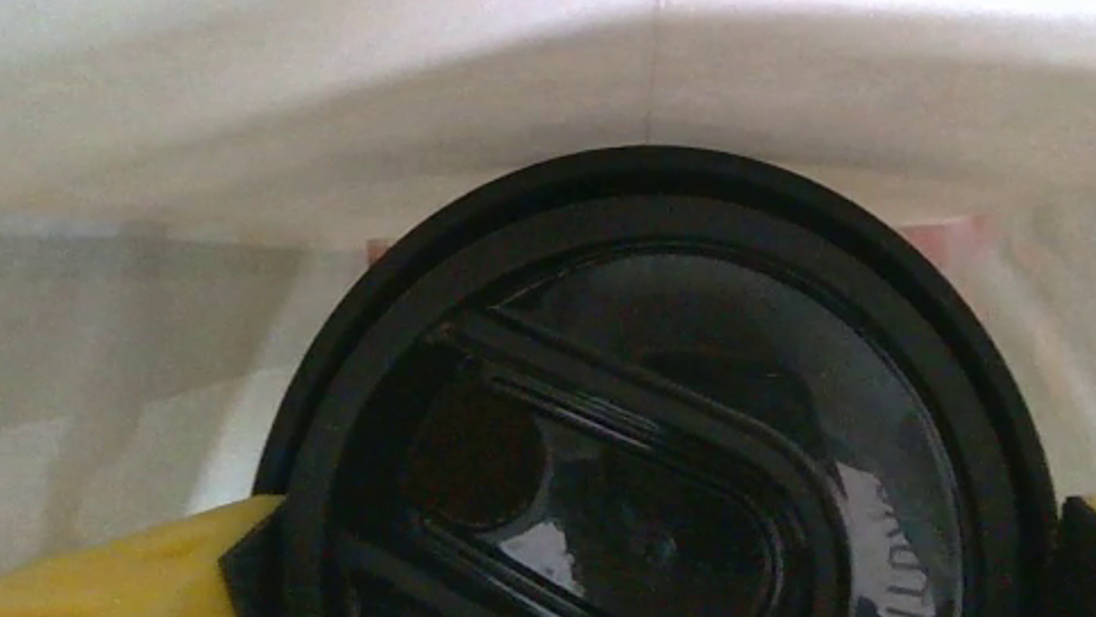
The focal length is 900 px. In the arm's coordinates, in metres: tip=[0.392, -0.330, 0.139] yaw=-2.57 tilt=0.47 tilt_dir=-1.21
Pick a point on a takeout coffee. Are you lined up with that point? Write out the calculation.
Takeout coffee: pixel (665, 509)
Spot straight below the gripper: (673, 510)
Gap right in the picture: about -0.001 m
Gap up in the picture: about -0.001 m
Picture right, in the arm's axes = (cos(yaw), sin(yaw)) = (cos(-2.57), sin(-2.57)) = (-0.841, -0.541)
Picture up, in the arm's axes = (-sin(yaw), cos(yaw)) = (0.541, -0.841)
Move = gap right * picture right + gap up * picture up = -0.001 * (-0.841, -0.541) + (-0.001) * (0.541, -0.841) = (0.000, 0.001) m
Goal = tip + move = (0.392, -0.330) + (0.000, 0.001) = (0.392, -0.329) m
Length of the move = sqrt(0.000^2 + 0.001^2) = 0.001 m
Lined up (within 0.02 m)? 0.001 < 0.02, so yes
